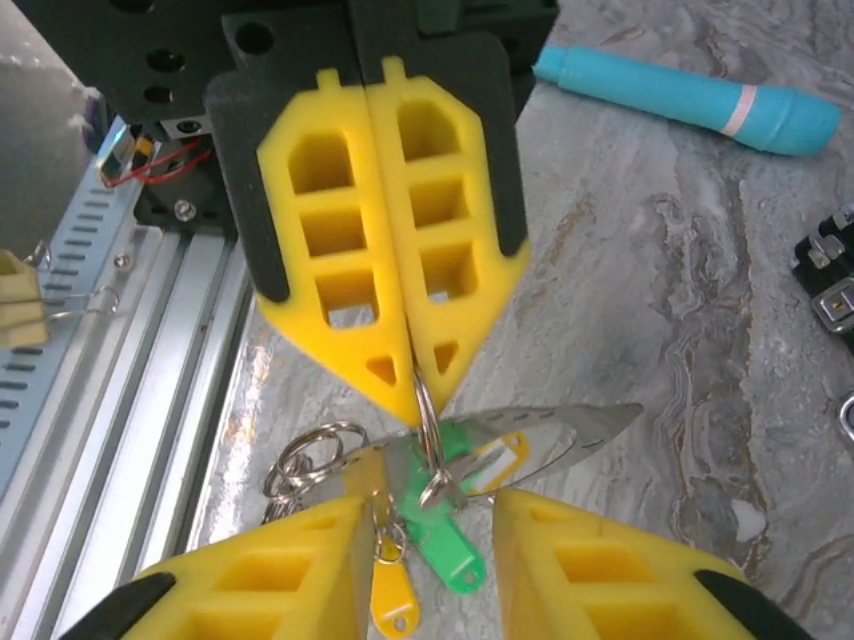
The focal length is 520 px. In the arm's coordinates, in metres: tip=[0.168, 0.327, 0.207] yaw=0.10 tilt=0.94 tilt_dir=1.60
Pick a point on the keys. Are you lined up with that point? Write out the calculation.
Keys: pixel (453, 550)
Spot straight below the gripper: (400, 570)
Gap right in the image ≈ 0.025 m
Gap up in the image ≈ 0.009 m
Image right, in the arm's axes = (cos(yaw), sin(yaw)) = (cos(0.10), sin(0.10)) = (0.995, 0.100)
Image up, in the arm's axes = (-sin(yaw), cos(yaw)) = (-0.100, 0.995)
Move = gap right × image right + gap up × image up = 0.025 × (0.995, 0.100) + 0.009 × (-0.100, 0.995) = (0.024, 0.011) m
New position = tip + move = (0.168, 0.327) + (0.024, 0.011) = (0.192, 0.338) m
Length of the move = √(0.024² + 0.011²) = 0.026 m
Lined up (within 0.02 m)? 0.026 ≥ 0.02, so no
